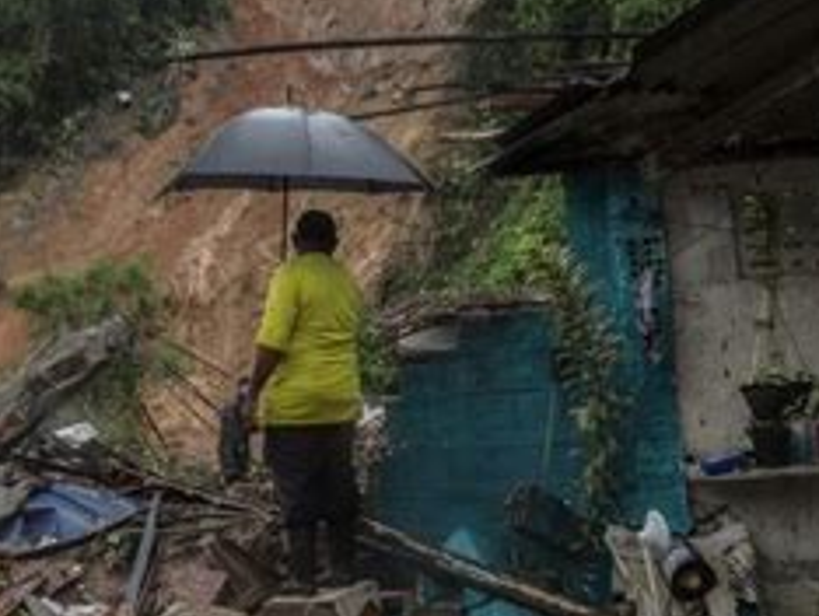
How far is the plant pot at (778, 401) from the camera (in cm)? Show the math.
Edges: (742, 397), (817, 387)
True size ≈ 37.0 cm
Size in the image = √((817 - 742)² + (397 - 387)²) = 76 px
Focal length ≈ 1400 px
Depth = focal length · true size / size in the image = 1400 · 37.0 / 76 = 681.6 cm
